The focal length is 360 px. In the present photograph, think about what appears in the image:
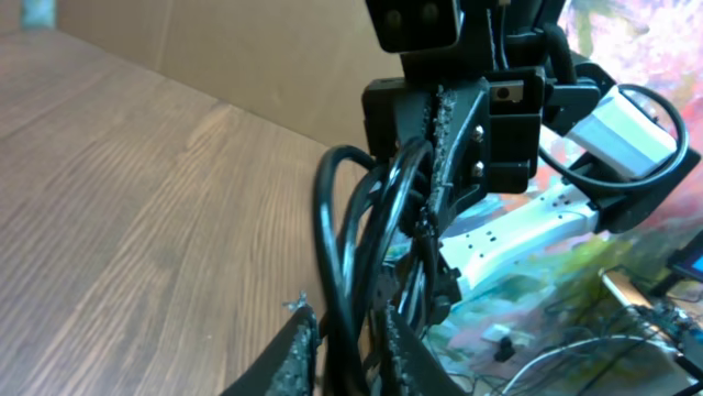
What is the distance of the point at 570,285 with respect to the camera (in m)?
1.382

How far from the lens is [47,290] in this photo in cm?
37.6

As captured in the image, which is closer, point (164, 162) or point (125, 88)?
point (164, 162)

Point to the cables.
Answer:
[357,253]

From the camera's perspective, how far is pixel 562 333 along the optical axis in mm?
1550

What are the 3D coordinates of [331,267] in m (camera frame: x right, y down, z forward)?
(-0.005, 0.017, 0.087)

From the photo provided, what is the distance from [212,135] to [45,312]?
17.96 inches

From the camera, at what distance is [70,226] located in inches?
17.45

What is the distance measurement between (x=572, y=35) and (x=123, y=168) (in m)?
1.003

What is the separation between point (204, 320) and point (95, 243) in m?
0.169

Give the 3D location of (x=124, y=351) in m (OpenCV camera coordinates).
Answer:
(-0.237, 0.159, 0.368)

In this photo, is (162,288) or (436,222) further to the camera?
(162,288)

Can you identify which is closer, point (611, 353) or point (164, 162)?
point (164, 162)

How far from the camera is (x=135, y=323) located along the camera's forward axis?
1.291 feet

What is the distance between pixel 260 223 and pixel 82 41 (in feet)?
1.997

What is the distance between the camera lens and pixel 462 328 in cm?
150.6

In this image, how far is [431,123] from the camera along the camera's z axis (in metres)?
0.184

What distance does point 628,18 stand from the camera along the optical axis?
2.755 ft
